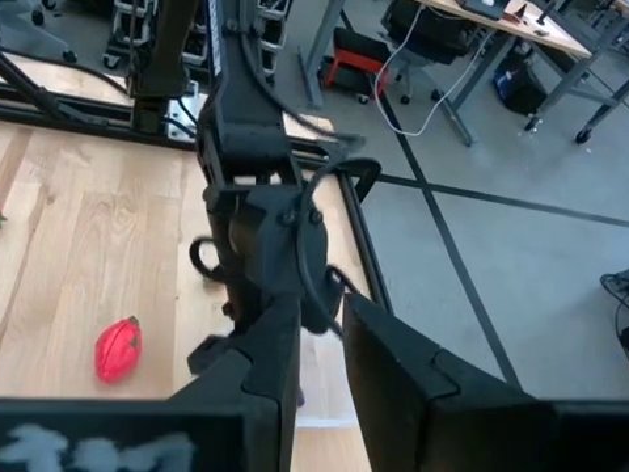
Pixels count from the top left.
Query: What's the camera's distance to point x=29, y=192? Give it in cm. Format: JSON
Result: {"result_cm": 56}
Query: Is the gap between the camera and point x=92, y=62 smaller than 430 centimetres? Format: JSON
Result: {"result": true}
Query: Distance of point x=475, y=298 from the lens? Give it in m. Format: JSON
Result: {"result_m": 2.12}
